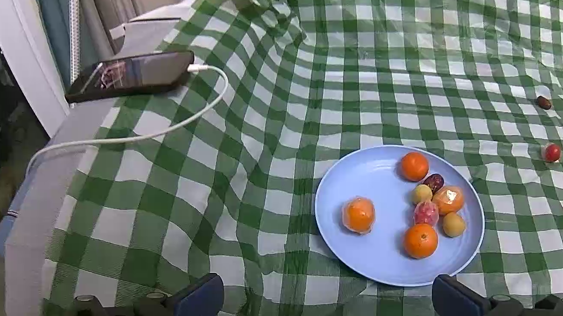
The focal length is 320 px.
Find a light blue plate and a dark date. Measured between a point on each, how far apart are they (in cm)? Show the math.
Light blue plate: pixel (374, 256), depth ≈ 34.0 cm
Dark date: pixel (543, 101), depth ≈ 50.1 cm
Offset in the image plane ≈ 44.5 cm
Depth offset = 50.1 − 34.0 = 16.1 cm
Distance = √(offset in the image plane² + depth offset²) = √(44.5² + 16.1²) = 47.3 cm
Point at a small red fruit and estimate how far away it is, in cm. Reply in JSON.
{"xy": [552, 152], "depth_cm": 41.5}
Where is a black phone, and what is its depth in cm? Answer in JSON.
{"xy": [133, 75], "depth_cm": 28.9}
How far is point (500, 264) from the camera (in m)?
0.33
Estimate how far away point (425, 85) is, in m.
0.54
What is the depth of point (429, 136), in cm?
46.8
